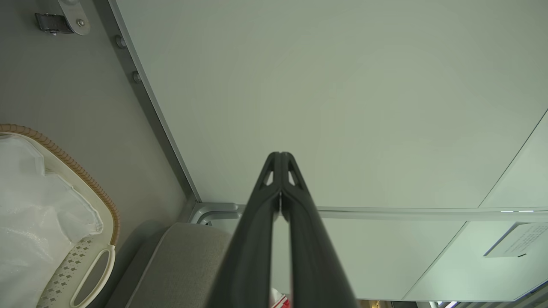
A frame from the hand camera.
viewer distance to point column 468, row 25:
41.6 cm
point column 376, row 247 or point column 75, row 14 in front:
Point column 75, row 14
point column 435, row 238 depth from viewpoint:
87.4 cm
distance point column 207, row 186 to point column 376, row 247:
81.6 cm
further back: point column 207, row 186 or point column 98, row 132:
Point column 207, row 186
